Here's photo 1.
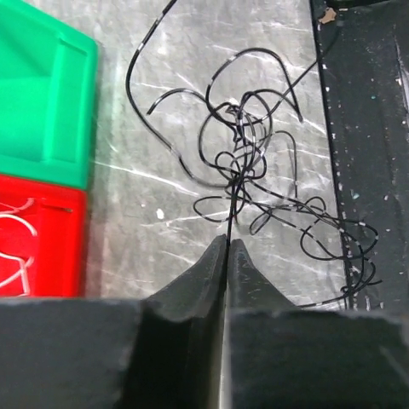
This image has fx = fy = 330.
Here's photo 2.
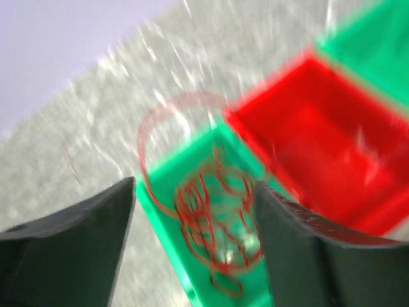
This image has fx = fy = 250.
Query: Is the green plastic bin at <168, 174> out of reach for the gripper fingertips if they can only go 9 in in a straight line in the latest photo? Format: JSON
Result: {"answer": false}
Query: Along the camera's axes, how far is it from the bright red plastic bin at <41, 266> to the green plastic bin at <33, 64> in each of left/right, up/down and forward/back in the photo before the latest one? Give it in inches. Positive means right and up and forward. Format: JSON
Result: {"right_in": -1.7, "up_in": 6.0, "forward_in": 2.4}
